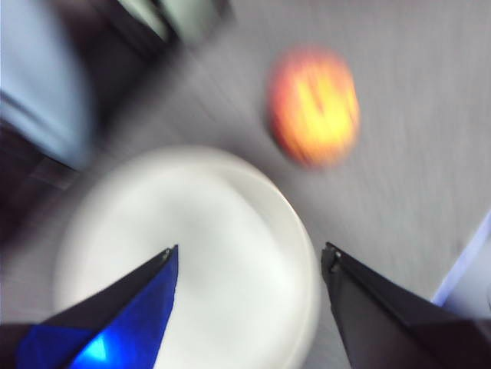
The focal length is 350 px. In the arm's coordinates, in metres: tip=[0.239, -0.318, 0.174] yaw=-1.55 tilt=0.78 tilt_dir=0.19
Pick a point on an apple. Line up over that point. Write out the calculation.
Apple: at (314, 105)
Going straight down, the gripper lands at: (285, 297)
Offset right in the image ~ 0.034 m
Offset up in the image ~ 0.150 m
Image right, in the arm's axes = (cos(yaw), sin(yaw)) = (cos(-1.55), sin(-1.55)) = (0.021, -1.000)
Image up, in the arm's axes = (-sin(yaw), cos(yaw)) = (1.000, 0.021)
Move = offset right * image right + offset up * image up = 0.034 * (0.021, -1.000) + 0.150 * (1.000, 0.021) = (0.151, -0.031) m
Goal = tip + move = (0.239, -0.318) + (0.151, -0.031) = (0.390, -0.349) m
Length of the move = sqrt(0.151**2 + (-0.031)**2) = 0.154 m
Lined up before moving (within 0.02 m)? 0.154 >= 0.02, so no
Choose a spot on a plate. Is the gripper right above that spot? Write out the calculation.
Plate: at (191, 253)
Going straight down, the gripper lands at: (285, 297)
Offset right in the image ~ -0.079 m
Offset up in the image ~ 0.038 m
Image right, in the arm's axes = (cos(yaw), sin(yaw)) = (cos(-1.55), sin(-1.55)) = (0.021, -1.000)
Image up, in the arm's axes = (-sin(yaw), cos(yaw)) = (1.000, 0.021)
Move = offset right * image right + offset up * image up = -0.079 * (0.021, -1.000) + 0.038 * (1.000, 0.021) = (0.036, 0.080) m
Goal = tip + move = (0.239, -0.318) + (0.036, 0.080) = (0.275, -0.238) m
Length of the move = sqrt(0.036**2 + 0.080**2) = 0.088 m
Lined up (within 0.02 m)? 0.088 >= 0.02, so no
